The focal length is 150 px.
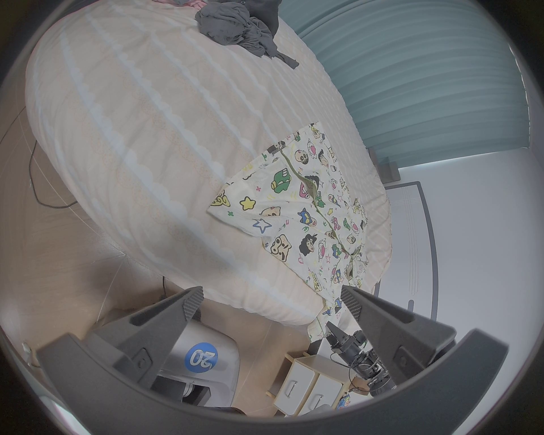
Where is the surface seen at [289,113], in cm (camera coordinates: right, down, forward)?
(4.9, -27.5, 33.6)

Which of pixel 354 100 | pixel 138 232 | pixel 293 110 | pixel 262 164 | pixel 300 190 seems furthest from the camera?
pixel 354 100

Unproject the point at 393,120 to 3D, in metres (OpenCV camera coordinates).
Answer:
(1.212, -0.971, 1.023)

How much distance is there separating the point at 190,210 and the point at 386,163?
2096 mm

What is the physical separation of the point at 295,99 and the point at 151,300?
31.86 inches

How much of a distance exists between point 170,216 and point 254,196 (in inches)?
4.70

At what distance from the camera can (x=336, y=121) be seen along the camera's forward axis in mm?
628

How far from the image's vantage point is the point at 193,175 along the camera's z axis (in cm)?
16.8

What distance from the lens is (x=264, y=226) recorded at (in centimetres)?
21.4

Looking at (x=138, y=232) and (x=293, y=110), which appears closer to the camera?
(x=138, y=232)

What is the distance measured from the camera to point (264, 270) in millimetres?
233

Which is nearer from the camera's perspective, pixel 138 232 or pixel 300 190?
pixel 138 232

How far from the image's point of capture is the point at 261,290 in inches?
9.15

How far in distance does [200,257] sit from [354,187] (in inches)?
27.08

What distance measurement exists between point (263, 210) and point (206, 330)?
37.7 centimetres

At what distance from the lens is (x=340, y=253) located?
0.418m

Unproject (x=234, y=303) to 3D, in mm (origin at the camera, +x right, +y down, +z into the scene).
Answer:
(-67, 156, 239)

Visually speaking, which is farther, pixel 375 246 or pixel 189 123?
pixel 375 246

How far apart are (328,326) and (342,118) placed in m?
1.018

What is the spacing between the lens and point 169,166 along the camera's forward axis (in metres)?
0.148

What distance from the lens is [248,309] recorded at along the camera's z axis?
25.8cm

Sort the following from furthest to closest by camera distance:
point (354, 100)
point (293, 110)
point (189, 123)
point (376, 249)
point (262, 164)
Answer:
point (354, 100)
point (376, 249)
point (293, 110)
point (262, 164)
point (189, 123)

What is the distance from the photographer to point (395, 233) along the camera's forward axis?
3.329 feet
